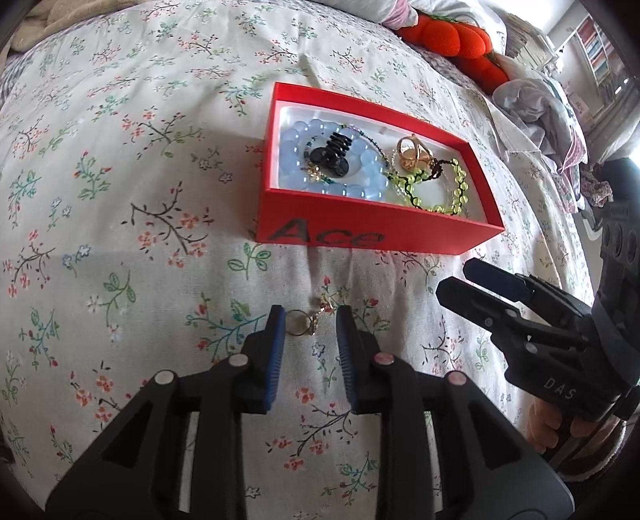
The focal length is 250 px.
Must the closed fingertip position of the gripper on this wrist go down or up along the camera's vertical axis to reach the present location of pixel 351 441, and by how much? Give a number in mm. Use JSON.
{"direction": "down", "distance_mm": 83}

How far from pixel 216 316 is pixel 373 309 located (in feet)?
0.320

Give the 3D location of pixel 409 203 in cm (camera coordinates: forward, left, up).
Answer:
(14.7, -6.4, 3.1)

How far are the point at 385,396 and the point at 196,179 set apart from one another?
15.8cm

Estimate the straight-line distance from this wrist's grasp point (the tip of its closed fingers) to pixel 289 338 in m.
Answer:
0.019

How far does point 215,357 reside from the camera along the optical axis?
0.117 metres

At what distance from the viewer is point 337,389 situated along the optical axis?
13.3cm

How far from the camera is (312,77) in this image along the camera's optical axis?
0.236 meters

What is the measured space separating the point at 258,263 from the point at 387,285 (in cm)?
8.7

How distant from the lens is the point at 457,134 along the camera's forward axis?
1.020 feet

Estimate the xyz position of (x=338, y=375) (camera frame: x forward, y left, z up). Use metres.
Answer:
(0.137, -0.018, -0.075)

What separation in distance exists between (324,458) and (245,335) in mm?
90

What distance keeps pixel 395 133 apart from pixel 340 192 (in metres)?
0.088

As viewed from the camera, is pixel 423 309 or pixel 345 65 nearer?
pixel 423 309

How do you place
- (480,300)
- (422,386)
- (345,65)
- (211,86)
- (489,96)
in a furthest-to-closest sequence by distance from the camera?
(489,96) → (345,65) → (211,86) → (480,300) → (422,386)

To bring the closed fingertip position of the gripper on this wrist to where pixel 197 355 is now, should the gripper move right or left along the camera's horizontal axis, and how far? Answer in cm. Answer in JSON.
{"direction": "left", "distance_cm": 5.9}

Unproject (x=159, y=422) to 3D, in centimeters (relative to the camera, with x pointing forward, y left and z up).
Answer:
(4.5, 4.0, -4.6)

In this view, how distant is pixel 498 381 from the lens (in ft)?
0.537

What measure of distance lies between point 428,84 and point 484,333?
0.422 meters

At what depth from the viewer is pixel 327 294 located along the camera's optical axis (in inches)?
6.07

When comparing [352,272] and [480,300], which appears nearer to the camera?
[480,300]

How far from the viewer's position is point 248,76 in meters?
0.212

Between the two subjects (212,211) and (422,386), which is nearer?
(422,386)

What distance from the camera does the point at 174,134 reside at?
0.493ft

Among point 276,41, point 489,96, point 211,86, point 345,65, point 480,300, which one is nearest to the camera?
point 480,300

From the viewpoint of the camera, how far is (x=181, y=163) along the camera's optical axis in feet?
0.474

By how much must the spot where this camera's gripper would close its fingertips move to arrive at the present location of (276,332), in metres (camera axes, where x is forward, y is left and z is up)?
(-0.033, 0.013, 0.002)
